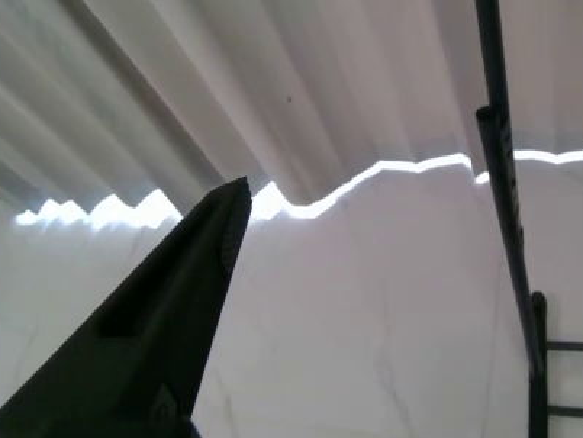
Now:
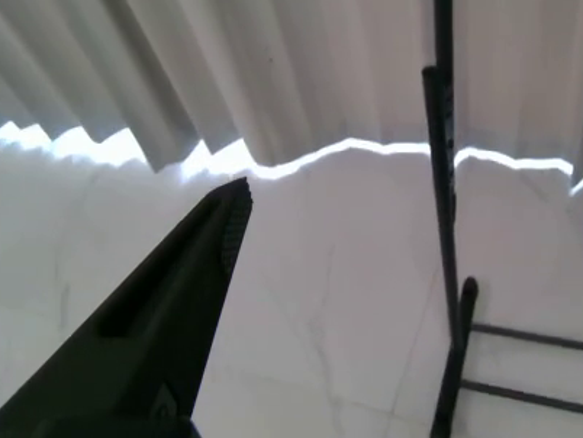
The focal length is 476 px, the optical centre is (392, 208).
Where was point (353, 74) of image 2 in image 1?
[375, 98]
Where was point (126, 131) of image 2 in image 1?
[158, 191]
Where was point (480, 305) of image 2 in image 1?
[552, 321]
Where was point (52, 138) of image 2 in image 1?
[88, 211]
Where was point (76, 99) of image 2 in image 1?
[104, 169]
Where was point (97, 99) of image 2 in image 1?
[125, 166]
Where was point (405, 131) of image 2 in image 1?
[436, 145]
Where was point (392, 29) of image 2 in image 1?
[409, 47]
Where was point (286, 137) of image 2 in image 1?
[317, 172]
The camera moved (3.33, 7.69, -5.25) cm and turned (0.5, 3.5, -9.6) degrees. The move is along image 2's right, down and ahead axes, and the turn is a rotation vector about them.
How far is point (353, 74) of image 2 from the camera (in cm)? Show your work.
In image 1: (375, 98)
Lens distortion: small
Without the rotation = (375, 98) rotated by (-0.5, -3.5, 9.6) degrees = (364, 98)
Shift in y = 98 - 74 = 24 px
Pixels from centre = 98 - 208 = -110 px
Depth = (focal length · move down - pixels from centre · move ahead) / shift = (476 · 7.69 - (-110) · (-5.25)) / 24 = (3660.44 - 577.5) / 24 = 3082.94 / 24 = 128.5 cm
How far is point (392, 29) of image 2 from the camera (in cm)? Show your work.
In image 1: (409, 47)
Lens distortion: small
Without the rotation = (409, 47) rotated by (-0.5, -3.5, 9.6) degrees = (406, 55)
Shift in y = 55 - 29 = 26 px
Pixels from centre = 55 - 208 = -153 px
Depth = (focal length · move down - pixels from centre · move ahead) / shift = (476 · 7.69 - (-153) · (-5.25)) / 26 = (3660.44 - 803.25) / 26 = 2857.19 / 26 = 109.9 cm
